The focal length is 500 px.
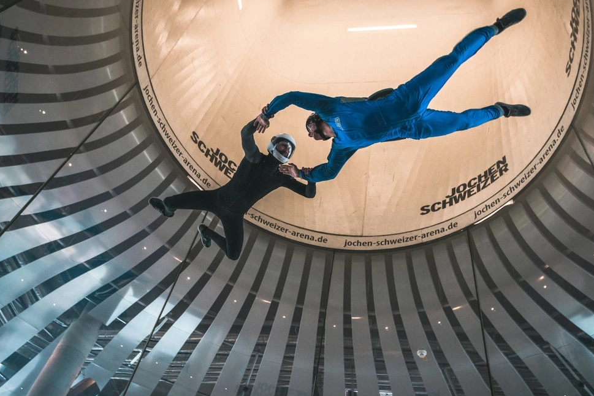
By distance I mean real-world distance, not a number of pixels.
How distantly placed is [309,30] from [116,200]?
9.18ft

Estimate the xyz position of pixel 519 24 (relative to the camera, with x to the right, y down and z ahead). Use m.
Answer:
(2.12, -1.65, 4.77)

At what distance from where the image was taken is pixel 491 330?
409 centimetres

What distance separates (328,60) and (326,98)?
2.10 m

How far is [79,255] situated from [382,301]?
268cm

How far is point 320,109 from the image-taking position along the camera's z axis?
3.55 m

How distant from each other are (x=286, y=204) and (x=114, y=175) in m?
1.78

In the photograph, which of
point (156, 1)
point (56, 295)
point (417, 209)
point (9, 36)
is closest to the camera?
point (9, 36)

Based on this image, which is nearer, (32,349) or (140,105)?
(32,349)

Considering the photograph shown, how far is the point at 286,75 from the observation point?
540 centimetres

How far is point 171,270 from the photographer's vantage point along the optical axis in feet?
14.6

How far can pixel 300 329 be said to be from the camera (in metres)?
4.51

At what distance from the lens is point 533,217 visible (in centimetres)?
443

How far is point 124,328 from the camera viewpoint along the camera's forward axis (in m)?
3.93

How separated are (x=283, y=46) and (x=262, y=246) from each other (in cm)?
218

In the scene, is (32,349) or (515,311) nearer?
(32,349)

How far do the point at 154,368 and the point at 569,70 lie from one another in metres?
4.16

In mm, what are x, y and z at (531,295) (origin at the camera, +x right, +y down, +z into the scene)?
(1938, 802, 4093)

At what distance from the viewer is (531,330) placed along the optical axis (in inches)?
153

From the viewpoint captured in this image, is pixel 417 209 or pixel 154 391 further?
pixel 417 209

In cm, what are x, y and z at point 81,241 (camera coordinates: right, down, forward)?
(-167, 34, 390)

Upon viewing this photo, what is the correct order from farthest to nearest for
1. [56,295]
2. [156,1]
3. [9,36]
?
1. [156,1]
2. [56,295]
3. [9,36]

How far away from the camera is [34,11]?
315 cm
